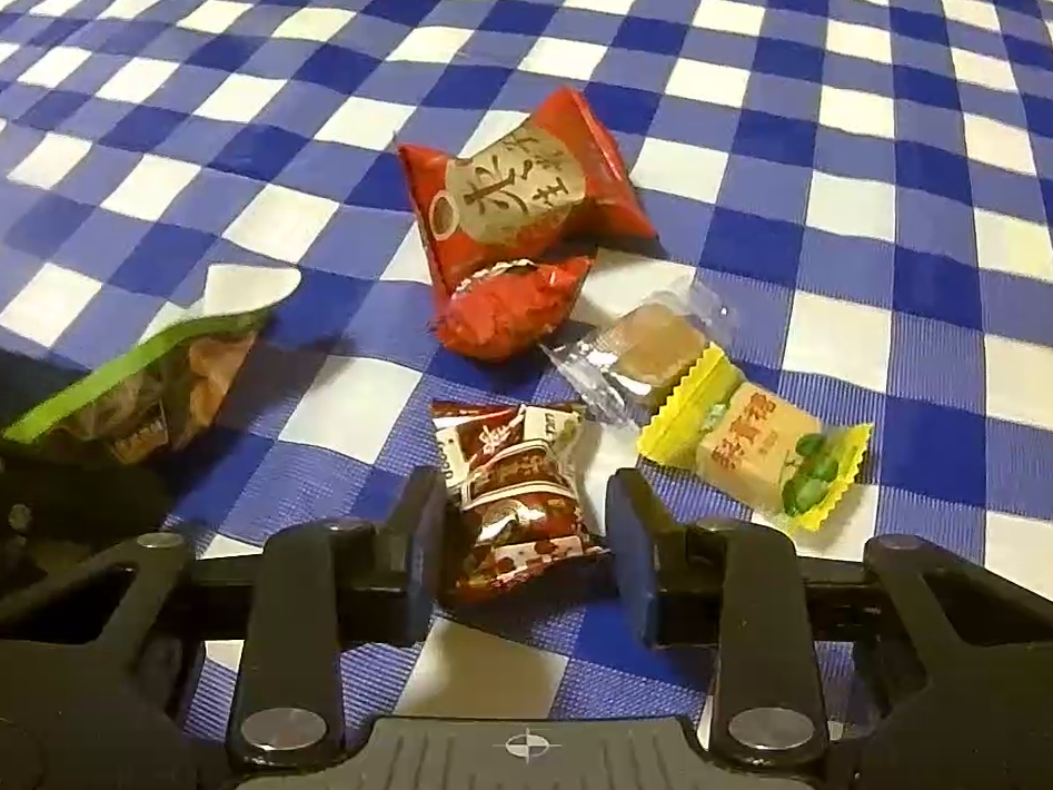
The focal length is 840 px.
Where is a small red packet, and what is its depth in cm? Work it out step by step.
Pixel: (549, 179)
Edge pixels: (418, 225), (621, 159)
Size in the image = sqrt((621 - 418)^2 + (225 - 159)^2) = 213 px
True size: about 5.8 cm
Distance from the camera = focal length * true size / size in the image = 840 * 5.8 / 213 = 22.9 cm
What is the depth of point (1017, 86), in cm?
28.5
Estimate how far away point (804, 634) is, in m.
0.070
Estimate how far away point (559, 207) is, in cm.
20.7
